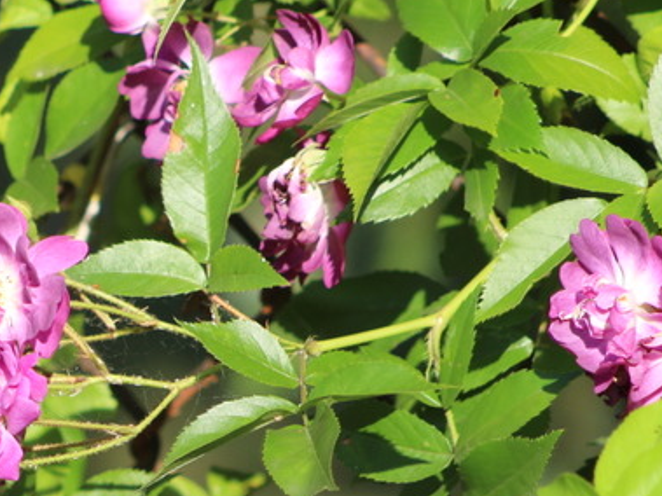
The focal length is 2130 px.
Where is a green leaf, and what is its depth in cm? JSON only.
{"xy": [201, 165], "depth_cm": 51.6}
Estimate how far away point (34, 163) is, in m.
0.588
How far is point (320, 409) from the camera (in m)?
0.493
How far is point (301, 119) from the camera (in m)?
0.541
